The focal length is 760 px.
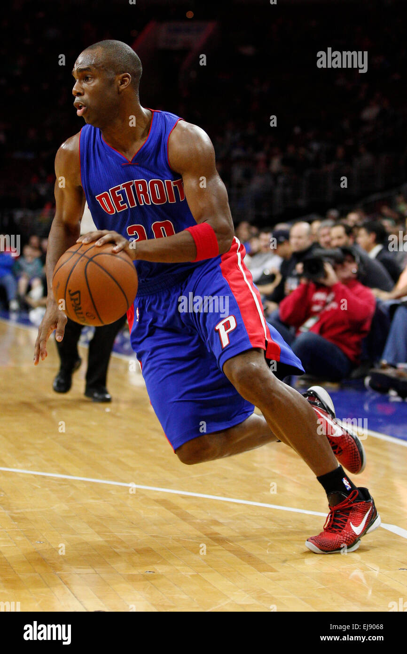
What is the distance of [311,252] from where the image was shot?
24.6ft

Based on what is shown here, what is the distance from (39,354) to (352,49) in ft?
64.6

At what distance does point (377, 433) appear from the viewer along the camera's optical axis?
17.5 ft

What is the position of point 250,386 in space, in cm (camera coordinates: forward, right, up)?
(287, 18, -23)

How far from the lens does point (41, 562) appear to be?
9.39ft

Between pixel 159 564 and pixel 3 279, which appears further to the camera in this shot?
pixel 3 279

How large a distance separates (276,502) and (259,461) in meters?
0.87

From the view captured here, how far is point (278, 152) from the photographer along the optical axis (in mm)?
17656

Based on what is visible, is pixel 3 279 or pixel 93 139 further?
pixel 3 279

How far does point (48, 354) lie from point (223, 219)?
7053mm

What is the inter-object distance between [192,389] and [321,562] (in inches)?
34.2

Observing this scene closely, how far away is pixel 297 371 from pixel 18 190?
1608cm

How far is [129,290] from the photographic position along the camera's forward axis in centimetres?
280

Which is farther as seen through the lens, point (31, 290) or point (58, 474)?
point (31, 290)

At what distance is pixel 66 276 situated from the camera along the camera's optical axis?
9.06 feet

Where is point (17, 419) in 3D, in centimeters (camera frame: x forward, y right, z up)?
(559, -137, -68)

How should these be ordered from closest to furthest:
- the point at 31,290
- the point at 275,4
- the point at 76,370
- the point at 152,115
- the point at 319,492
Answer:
the point at 152,115 → the point at 319,492 → the point at 76,370 → the point at 31,290 → the point at 275,4

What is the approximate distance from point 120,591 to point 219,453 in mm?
844

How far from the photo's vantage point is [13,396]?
6496 mm

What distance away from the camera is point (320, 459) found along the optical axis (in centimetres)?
304

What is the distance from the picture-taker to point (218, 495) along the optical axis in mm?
3865

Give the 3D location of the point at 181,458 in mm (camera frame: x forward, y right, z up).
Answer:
(3209, -92, -557)

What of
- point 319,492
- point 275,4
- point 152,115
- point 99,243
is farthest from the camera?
point 275,4
